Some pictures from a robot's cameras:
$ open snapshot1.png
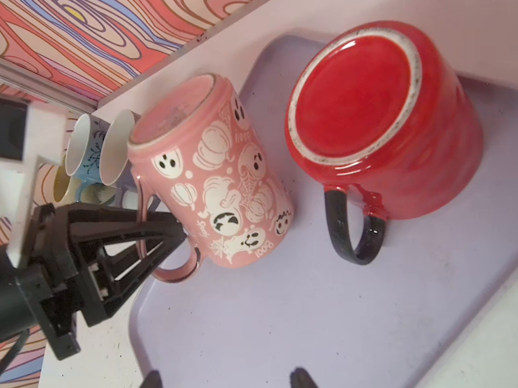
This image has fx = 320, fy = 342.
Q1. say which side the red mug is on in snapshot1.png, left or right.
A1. right

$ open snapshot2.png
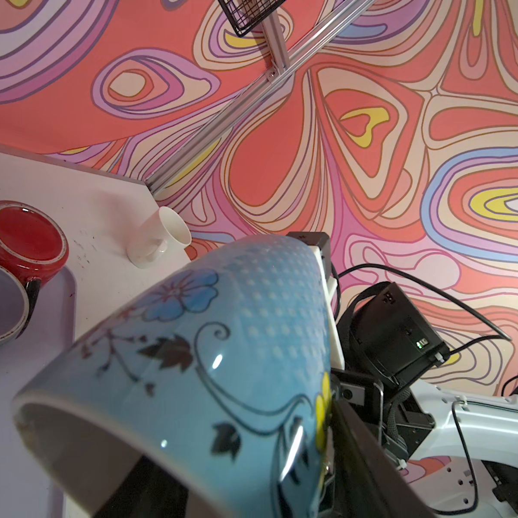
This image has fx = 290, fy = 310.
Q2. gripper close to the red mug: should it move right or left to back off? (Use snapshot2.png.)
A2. right

